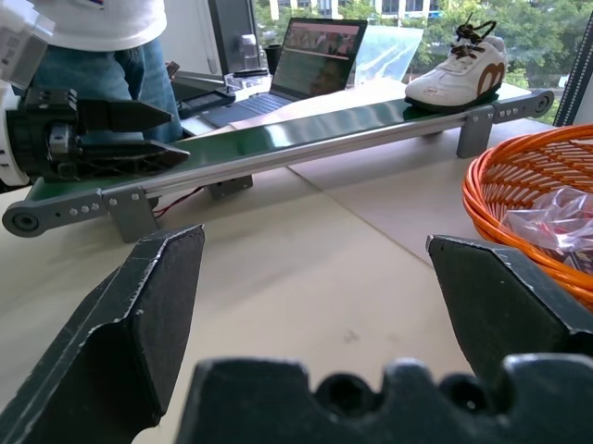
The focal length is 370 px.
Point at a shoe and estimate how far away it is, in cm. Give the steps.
Position in the image: (466, 80)
Opposite edges: (433, 111), (497, 38)
Span in pixels = √((497 - 433)² + (111 - 38)²) = 97 px
Real span ≈ 12.3 cm
Distance = focal length · real span / span in pixels = 370 · 12.3 / 97 = 46.9 cm
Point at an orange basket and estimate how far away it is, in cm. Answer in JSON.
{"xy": [517, 171], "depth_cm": 35.2}
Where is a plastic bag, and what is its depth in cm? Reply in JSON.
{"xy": [557, 224], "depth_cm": 26.2}
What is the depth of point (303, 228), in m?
0.378
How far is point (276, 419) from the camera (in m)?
0.043
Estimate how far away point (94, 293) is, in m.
0.065
